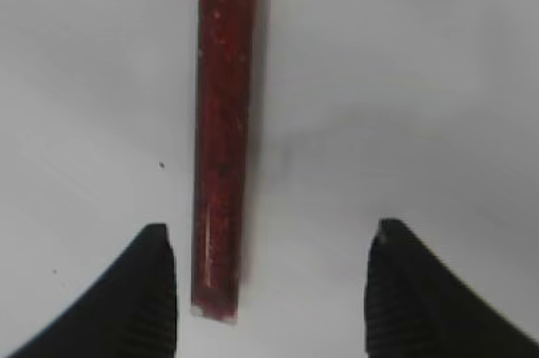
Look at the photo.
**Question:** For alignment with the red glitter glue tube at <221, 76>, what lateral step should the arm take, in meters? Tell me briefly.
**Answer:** That's 0.011m to the left.

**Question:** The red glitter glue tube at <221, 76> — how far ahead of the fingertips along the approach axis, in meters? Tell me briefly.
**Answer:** About 0.051m.

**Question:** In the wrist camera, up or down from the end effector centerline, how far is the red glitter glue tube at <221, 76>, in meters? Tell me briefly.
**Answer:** Moving 0.013m up aligns it.

